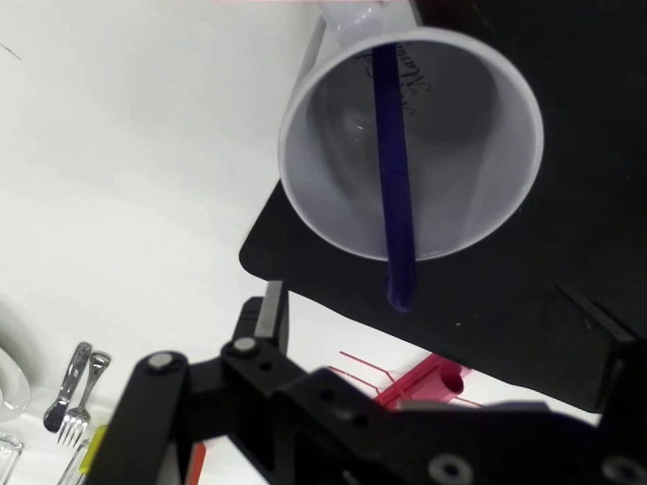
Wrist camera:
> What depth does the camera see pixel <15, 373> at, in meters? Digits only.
0.426
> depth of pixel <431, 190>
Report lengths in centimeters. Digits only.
20.2
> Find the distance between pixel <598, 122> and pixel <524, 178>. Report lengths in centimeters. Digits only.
12.2
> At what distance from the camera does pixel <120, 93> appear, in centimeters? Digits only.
25.5
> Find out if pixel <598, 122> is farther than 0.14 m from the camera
yes
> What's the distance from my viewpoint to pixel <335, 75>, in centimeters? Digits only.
23.1
